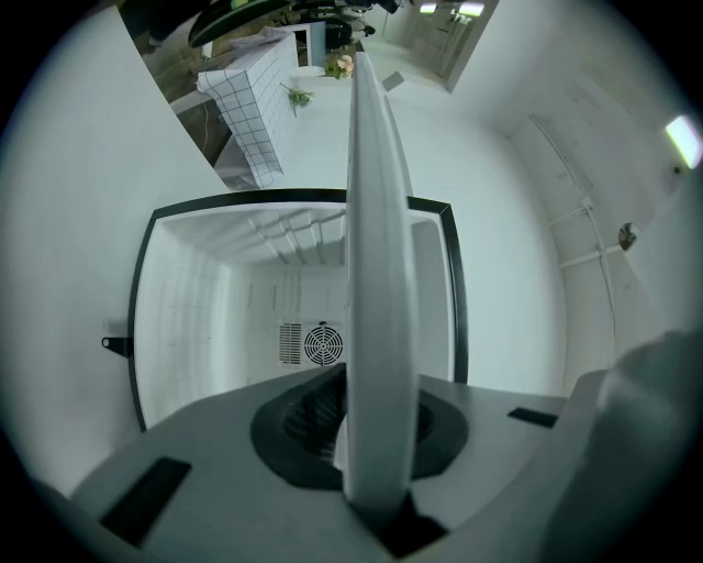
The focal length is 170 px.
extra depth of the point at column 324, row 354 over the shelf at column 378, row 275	0.28 m
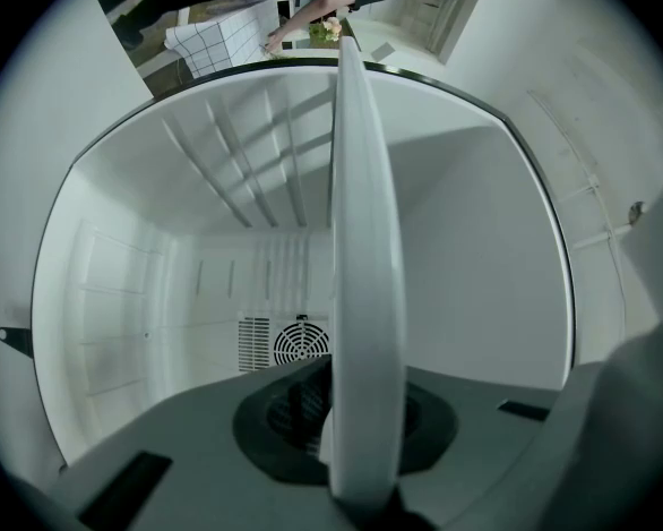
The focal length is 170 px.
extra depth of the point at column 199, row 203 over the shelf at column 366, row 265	0.11 m
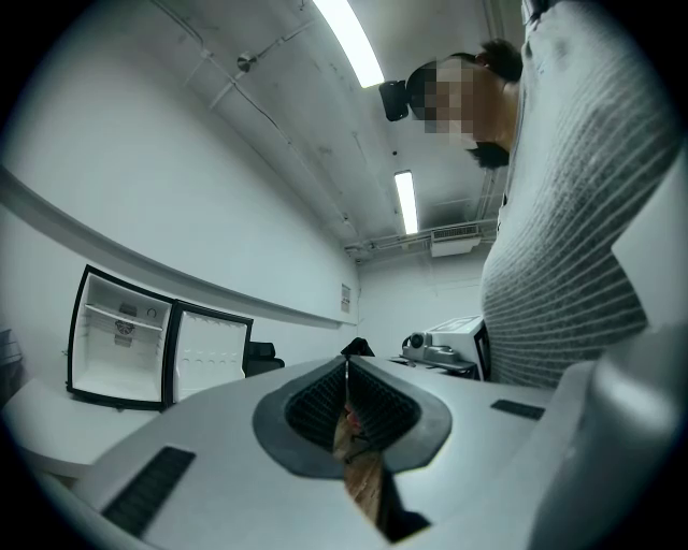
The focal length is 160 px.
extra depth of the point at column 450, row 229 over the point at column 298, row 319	0.87 m
